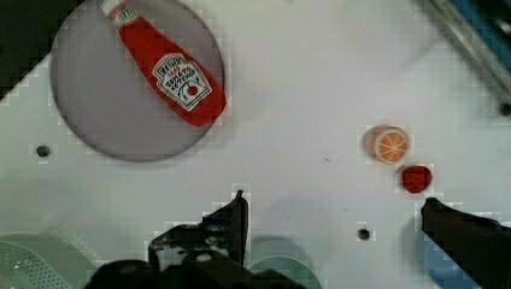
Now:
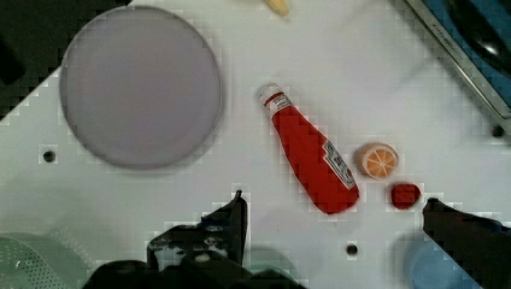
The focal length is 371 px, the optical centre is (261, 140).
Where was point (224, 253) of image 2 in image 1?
on the gripper
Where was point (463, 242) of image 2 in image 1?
on the gripper
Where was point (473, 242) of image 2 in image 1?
on the gripper
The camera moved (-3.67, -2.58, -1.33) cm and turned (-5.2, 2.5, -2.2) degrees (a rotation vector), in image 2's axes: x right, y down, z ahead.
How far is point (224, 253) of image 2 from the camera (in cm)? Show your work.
In image 1: it moves with the camera, so can't triangulate
Depth ≈ 10.6 cm
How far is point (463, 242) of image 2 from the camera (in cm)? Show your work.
In image 1: it moves with the camera, so can't triangulate
Depth ≈ 14.6 cm
